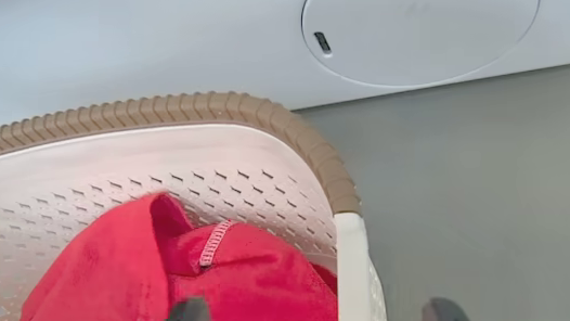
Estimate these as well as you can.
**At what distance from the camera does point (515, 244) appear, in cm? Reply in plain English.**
In this image, the depth of point (515, 244) is roughly 27.3 centimetres.

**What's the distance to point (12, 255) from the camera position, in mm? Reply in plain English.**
The estimated depth of point (12, 255) from the camera is 285 millimetres.

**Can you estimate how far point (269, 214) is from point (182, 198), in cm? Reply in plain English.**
The segment joining point (182, 198) and point (269, 214) has a length of 4.1 centimetres.

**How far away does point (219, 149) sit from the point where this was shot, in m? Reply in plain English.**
Seen from the camera, point (219, 149) lies at a depth of 0.213 metres.

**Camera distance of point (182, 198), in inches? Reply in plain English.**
Point (182, 198) lies at roughly 9.6 inches from the camera.

